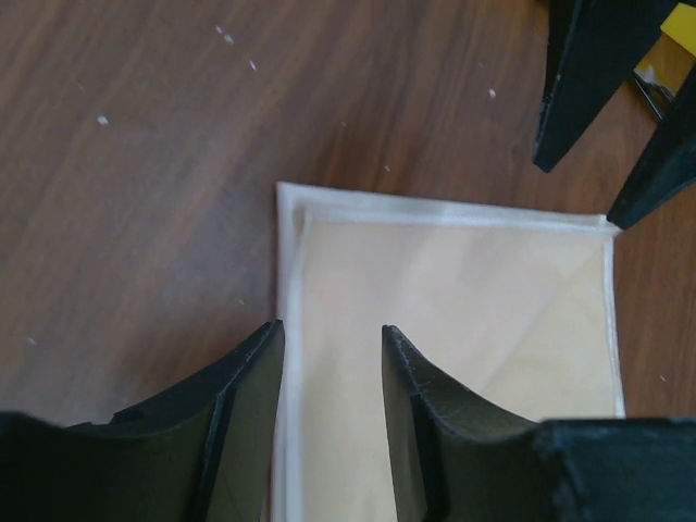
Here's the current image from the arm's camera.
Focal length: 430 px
Prompt: Would the surface at column 25, row 53 be more than 0.09 metres from the camera in this shot?
(a) Yes (b) No
Response: a

Prompt: What is the depth value of the surface at column 538, row 99?
(a) 0.214 metres (b) 0.313 metres
Response: b

Prompt: Which one is less deep in the scene, the surface at column 407, row 150 or the surface at column 667, row 136?
(a) the surface at column 407, row 150 (b) the surface at column 667, row 136
Response: b

Prompt: What's the range from the camera to the surface at column 289, row 144?
(a) 0.243 metres (b) 0.075 metres (c) 0.135 metres (d) 0.438 metres
Response: a

